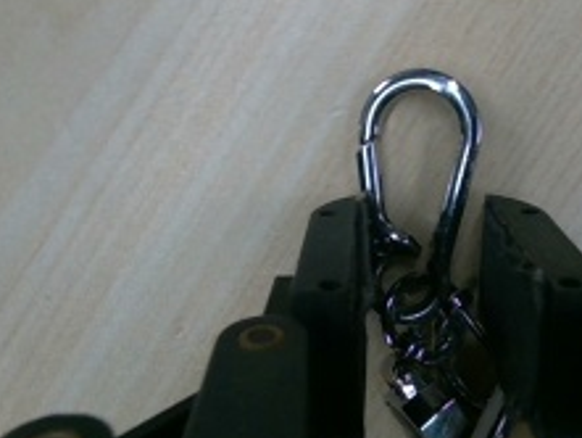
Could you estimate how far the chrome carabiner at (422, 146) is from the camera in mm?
107
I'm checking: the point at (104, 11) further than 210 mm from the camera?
Nope
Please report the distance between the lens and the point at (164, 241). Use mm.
119
